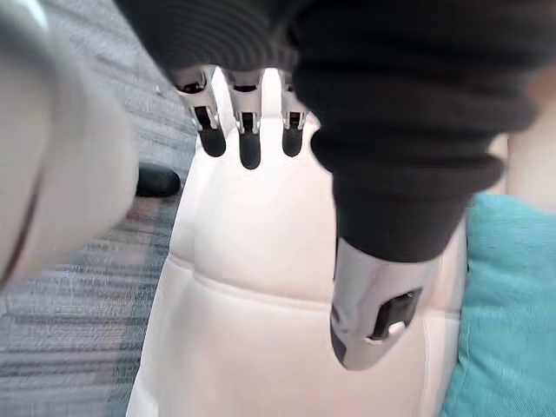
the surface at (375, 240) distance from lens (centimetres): 6.5
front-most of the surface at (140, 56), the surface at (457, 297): surface at (457, 297)
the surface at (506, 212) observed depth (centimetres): 36.5
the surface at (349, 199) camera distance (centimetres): 6.4
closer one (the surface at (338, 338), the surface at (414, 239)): surface at (414, 239)
